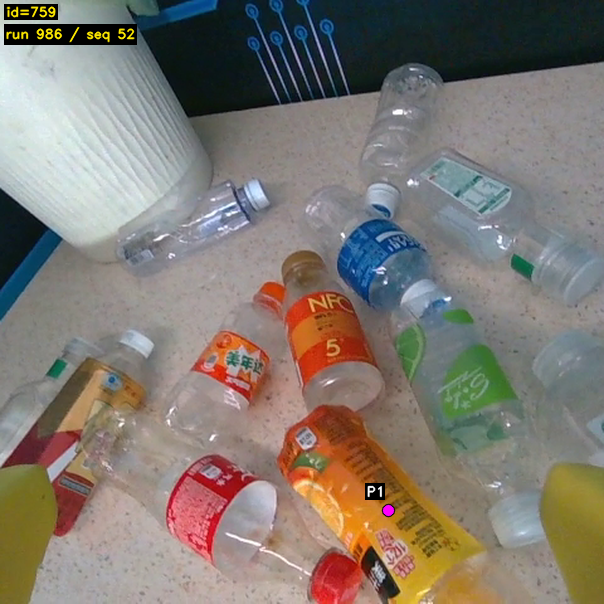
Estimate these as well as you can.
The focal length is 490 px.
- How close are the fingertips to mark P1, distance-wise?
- Approx. 199 millimeters.
